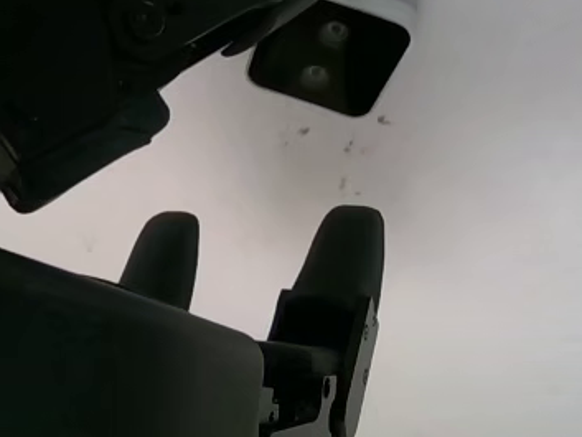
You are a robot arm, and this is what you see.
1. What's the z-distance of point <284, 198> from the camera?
11.3 inches
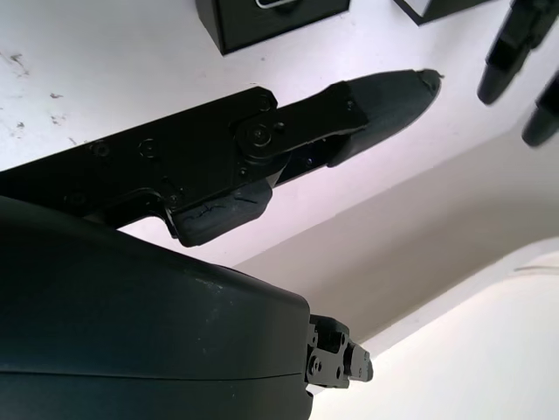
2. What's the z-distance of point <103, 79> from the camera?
8.4 inches
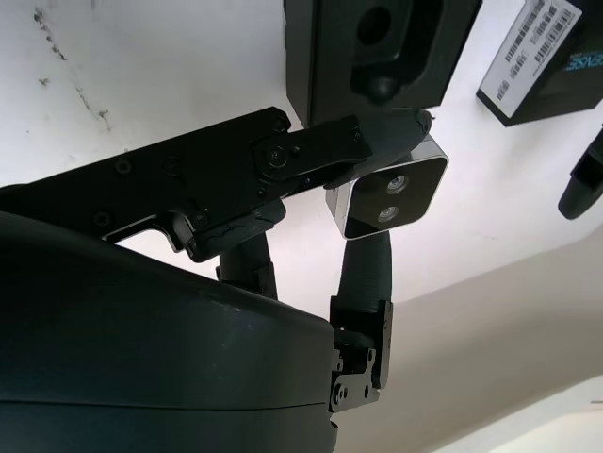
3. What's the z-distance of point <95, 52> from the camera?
6.7 inches
